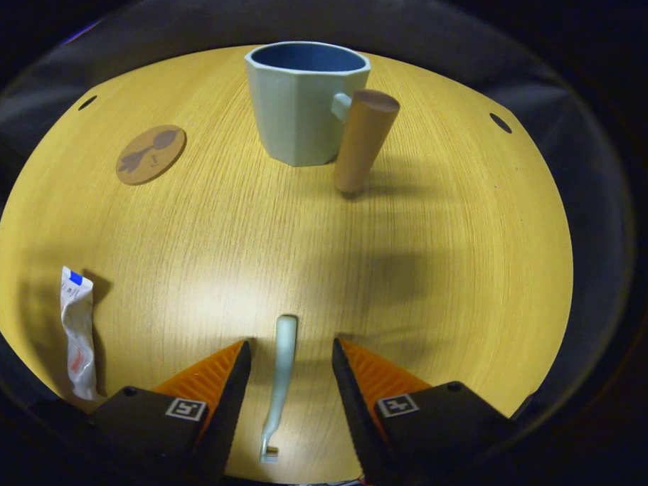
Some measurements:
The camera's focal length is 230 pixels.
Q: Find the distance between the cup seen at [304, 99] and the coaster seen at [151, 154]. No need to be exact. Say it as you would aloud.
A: One hundred sixty-nine millimetres
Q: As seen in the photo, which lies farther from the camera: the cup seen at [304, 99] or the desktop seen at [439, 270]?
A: The desktop
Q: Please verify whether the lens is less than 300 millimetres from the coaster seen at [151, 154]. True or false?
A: True
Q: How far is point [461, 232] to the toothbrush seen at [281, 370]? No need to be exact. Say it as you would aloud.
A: One hundred ninety-five millimetres
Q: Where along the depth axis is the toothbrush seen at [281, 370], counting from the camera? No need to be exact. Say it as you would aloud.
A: One hundred thirty-one millimetres
